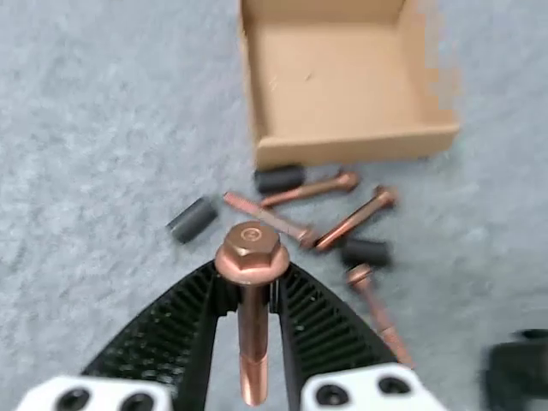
Checking: how far is the surface at (324,235) from my camera right now?
A. 61.7 centimeters B. 30.3 centimeters
Answer: B
The copper bolt near (253,327) — depth?
A. 6.1 centimeters B. 27.3 centimeters C. 2.9 centimeters D. 12.9 centimeters
Answer: D
Tell me the distance from the camera to the surface at (411,352).
A. 9.7 centimeters B. 16.1 centimeters C. 5.9 centimeters D. 26.8 centimeters
Answer: D
